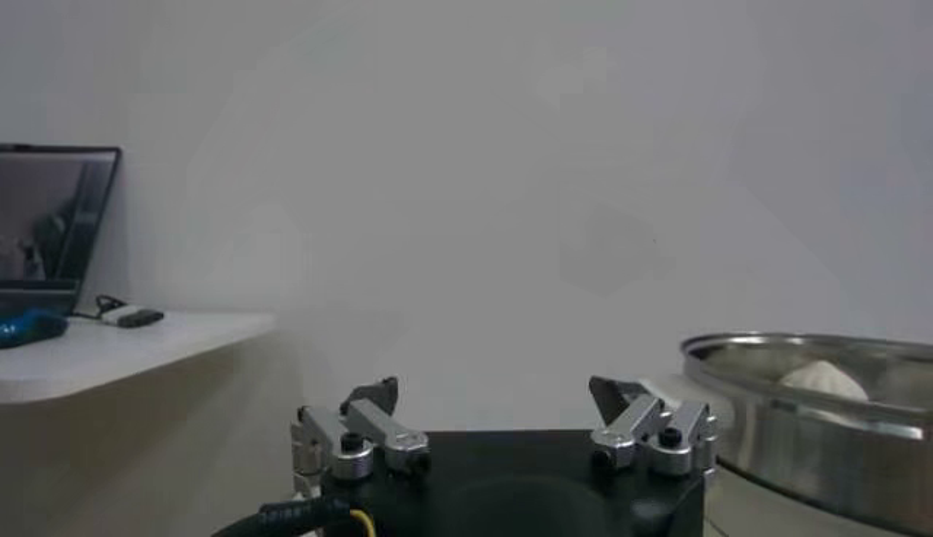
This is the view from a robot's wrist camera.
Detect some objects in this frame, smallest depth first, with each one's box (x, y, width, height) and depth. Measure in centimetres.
- stainless steel pot: [682, 333, 251, 203], 28.3 cm
- blue object: [0, 309, 69, 40], 43.5 cm
- black laptop: [0, 144, 121, 174], 65.3 cm

